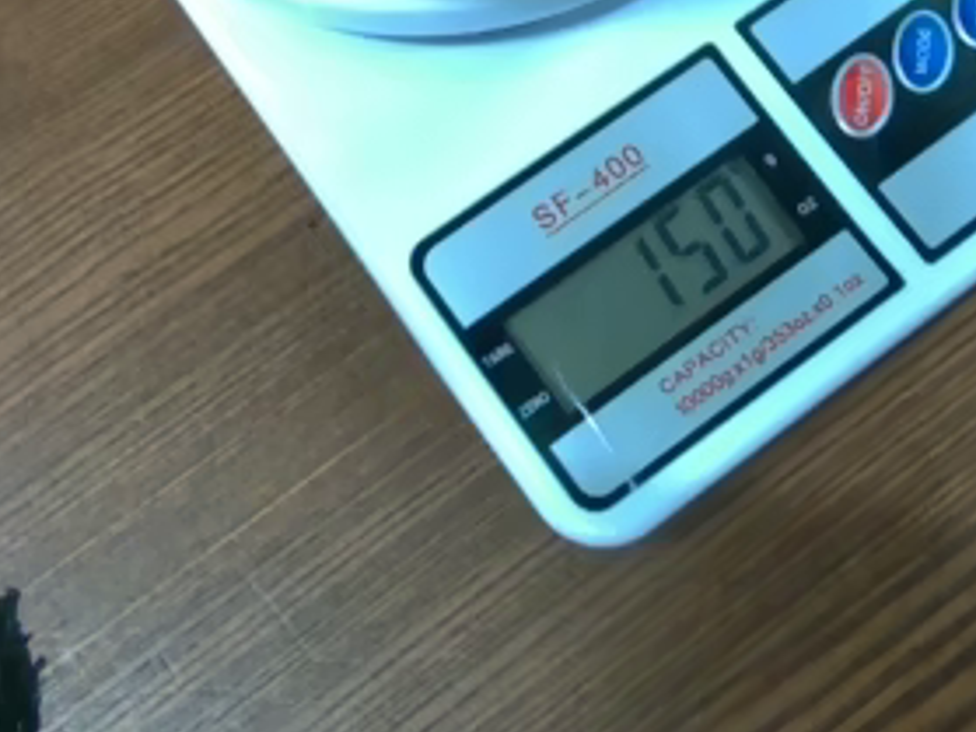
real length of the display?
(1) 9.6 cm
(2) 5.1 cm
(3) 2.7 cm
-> 2
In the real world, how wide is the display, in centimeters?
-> 2.0 cm
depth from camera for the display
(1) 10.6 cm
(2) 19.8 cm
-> 2
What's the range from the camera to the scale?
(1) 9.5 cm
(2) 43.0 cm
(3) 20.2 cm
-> 3
